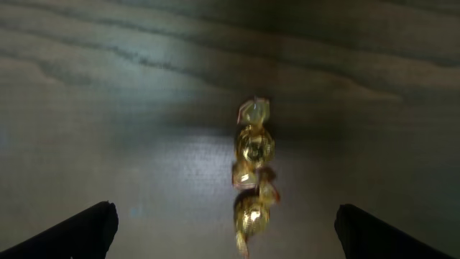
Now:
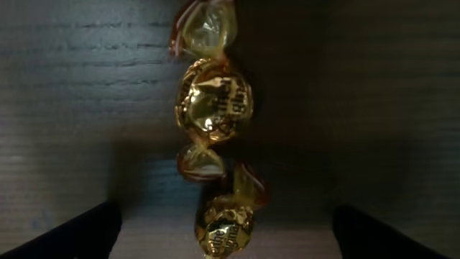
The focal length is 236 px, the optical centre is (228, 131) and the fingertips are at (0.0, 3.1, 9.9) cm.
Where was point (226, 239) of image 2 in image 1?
[254, 223]
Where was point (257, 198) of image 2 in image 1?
[273, 200]
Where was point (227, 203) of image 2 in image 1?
[255, 202]
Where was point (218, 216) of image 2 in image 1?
[249, 209]
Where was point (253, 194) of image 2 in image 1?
[270, 197]
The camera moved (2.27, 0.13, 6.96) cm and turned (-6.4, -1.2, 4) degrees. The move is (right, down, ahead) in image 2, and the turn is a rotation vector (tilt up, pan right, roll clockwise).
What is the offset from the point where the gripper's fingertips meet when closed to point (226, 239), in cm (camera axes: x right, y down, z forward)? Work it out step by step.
In image 1: (254, 223)
Lens distortion: small
Without the rotation = (254, 223) rotated by (6.4, 1.2, -4) degrees = (263, 192)
Disparity in y = 192 − 239 = -47 px
Pixels from centre = 192 − 131 = 61 px
Depth = (focal length × move down − pixels from centre × move ahead) / disparity = (236 × 0.13 − 61 × 6.96) / (-47) = (30.68 − 424.56) / (-47) = -393.88 / (-47) = 8.4 cm
Right of the camera = (x − centre x) × depth / focal length = (226 − 228) × 8.4 / 236 = -0.1 cm
Down from the camera = (y − centre y) × depth / focal length = (239 − 131) × 8.4 / 236 = 3.8 cm
Offset = (right, down, depth) − fingertips = (-0.1, 3.8, 8.4) − (0.0, 3.1, 9.9) = (-0.1, 0.7, -1.5) cm
Between the fingers? yes
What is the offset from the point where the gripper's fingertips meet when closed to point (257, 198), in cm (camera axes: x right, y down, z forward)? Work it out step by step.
In image 1: (273, 200)
Lens distortion: small
Without the rotation = (273, 200) rotated by (6.4, 1.2, -4) degrees = (281, 169)
Disparity in y = 169 − 198 = -29 px
Pixels from centre = 169 − 131 = 38 px
Depth = (focal length × move down − pixels from centre × move ahead) / disparity = (236 × 0.13 − 38 × 6.96) / (-29) = (30.68 − 264.48) / (-29) = -233.8 / (-29) = 8.1 cm
Right of the camera = (x − centre x) × depth / focal length = (257 − 228) × 8.1 / 236 = 1.0 cm
Down from the camera = (y − centre y) × depth / focal length = (198 − 131) × 8.1 / 236 = 2.3 cm
Offset = (right, down, depth) − fingertips = (1.0, 2.3, 8.1) − (0.0, 3.1, 9.9) = (1.0, -0.8, -1.8) cm
Between the fingers? maybe
